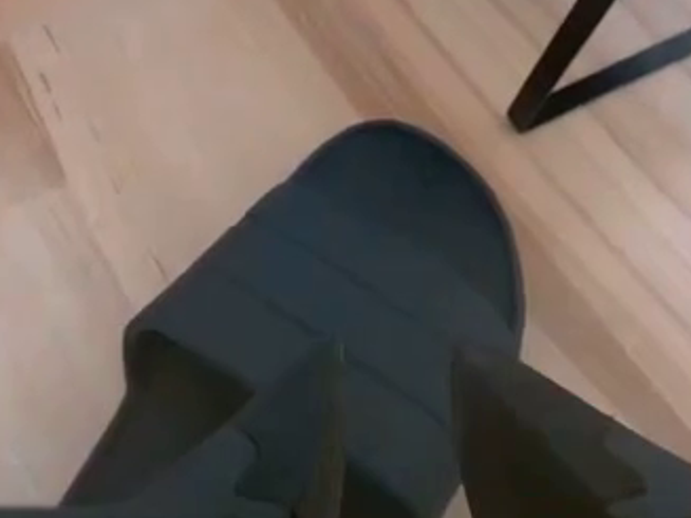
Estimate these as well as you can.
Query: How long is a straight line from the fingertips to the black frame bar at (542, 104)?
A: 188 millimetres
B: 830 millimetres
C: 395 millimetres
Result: A
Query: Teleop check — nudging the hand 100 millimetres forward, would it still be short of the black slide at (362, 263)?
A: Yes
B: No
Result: B
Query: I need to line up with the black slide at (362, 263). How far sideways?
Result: 5 millimetres left
